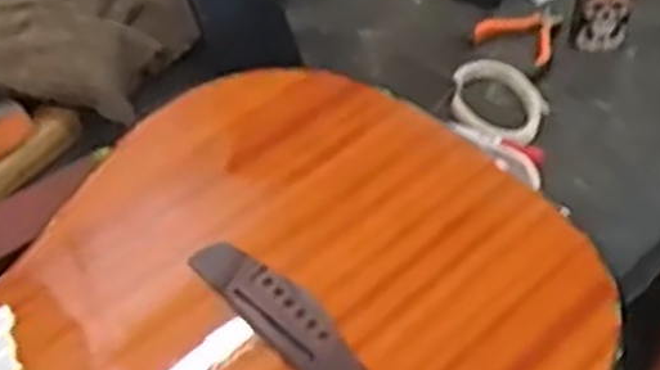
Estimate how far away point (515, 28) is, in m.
1.02
